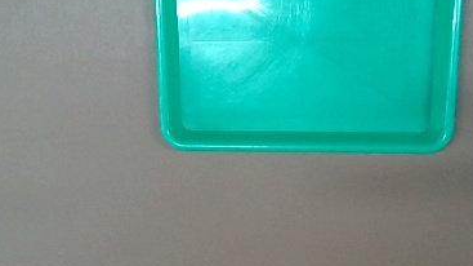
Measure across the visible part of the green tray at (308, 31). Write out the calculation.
Physical span ≈ 33.5 cm
Edge pixels: (157, 34), (459, 34)
Span in the image = 459 − 157 = 302 px
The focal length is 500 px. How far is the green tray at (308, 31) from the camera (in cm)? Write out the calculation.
Depth = focal length × physical span / span in the image = 500 × 33.5 / 302 = 55.5 cm
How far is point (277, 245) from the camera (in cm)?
63.6
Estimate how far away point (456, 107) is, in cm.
58.2
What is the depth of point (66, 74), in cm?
61.0
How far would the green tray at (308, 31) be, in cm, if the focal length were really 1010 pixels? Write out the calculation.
Depth = focal length × physical span / span in the image = 1010 × 33.5 / 302 = 112.0 cm
